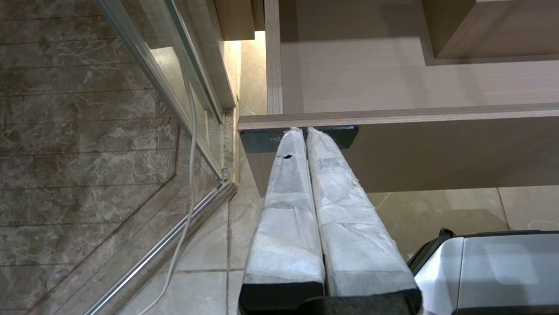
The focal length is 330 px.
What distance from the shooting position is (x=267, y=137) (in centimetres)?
25.7

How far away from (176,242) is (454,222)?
0.554 meters

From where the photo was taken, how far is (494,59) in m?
0.494

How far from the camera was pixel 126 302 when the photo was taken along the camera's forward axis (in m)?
0.566

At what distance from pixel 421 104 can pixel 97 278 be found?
2.016ft

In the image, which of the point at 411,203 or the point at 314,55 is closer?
the point at 314,55

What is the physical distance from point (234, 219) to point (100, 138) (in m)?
0.328

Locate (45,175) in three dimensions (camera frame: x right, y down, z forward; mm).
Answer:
(-469, 35, 635)

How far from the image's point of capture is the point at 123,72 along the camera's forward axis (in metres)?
0.726

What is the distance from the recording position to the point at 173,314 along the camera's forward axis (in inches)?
22.28

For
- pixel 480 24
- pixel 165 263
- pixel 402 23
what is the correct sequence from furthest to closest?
pixel 165 263
pixel 402 23
pixel 480 24

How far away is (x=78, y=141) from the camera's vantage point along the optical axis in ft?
2.178

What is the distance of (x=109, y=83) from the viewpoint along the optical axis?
0.715m

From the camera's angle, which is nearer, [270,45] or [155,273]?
[270,45]

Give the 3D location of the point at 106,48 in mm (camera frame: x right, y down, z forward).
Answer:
(-407, -256, 746)

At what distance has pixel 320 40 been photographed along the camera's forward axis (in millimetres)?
505

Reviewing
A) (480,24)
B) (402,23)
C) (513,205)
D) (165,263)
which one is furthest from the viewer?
(513,205)

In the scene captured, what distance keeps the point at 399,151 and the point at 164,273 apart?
1.579 feet

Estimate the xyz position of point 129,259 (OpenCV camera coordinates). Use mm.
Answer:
(-272, 184, 578)

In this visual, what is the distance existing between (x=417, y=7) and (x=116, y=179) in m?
0.625

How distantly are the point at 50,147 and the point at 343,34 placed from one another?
0.618 m

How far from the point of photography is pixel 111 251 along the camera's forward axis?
0.588m

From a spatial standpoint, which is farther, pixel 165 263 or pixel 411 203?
pixel 411 203
